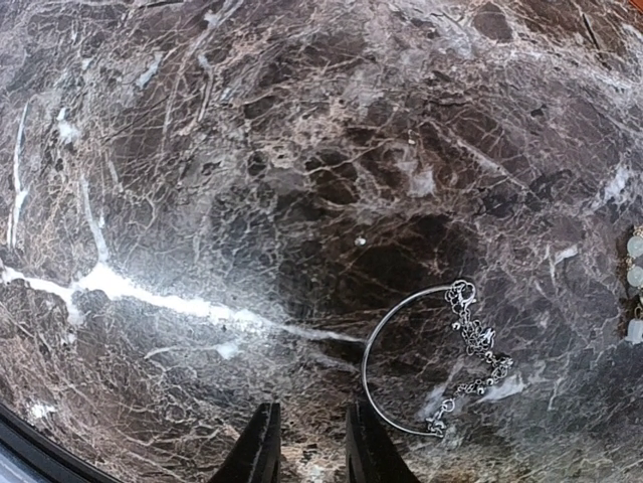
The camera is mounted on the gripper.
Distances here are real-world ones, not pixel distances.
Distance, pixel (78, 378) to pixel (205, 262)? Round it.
About 0.09 m
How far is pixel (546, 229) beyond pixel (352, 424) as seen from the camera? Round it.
About 0.02 m
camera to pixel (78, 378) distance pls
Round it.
About 0.13 m
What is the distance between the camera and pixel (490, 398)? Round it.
About 0.11 m
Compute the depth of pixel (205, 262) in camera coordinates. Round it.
About 0.11 m
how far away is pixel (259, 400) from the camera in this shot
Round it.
About 0.12 m
